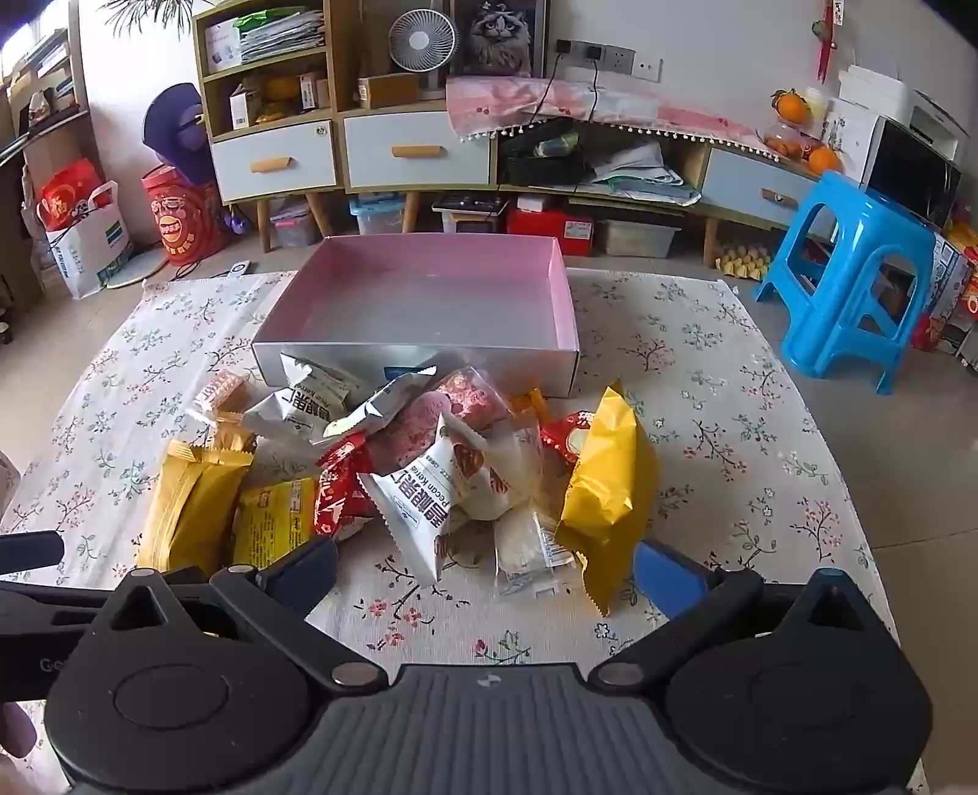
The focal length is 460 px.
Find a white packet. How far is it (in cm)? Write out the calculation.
Position in the image: (415, 501)
Edge pixels: (391, 533), (481, 466)
Apparent span = √((481 − 391)² + (533 − 466)²) = 112 px
Real span ≈ 6.2 cm
Distance from the camera = focal length × real span ÷ apparent span = 460 × 6.2 ÷ 112 = 25.5 cm
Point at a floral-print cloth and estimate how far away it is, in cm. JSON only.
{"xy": [752, 490], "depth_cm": 29.8}
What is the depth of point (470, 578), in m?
0.252
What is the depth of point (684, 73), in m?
0.944
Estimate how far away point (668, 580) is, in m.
0.101
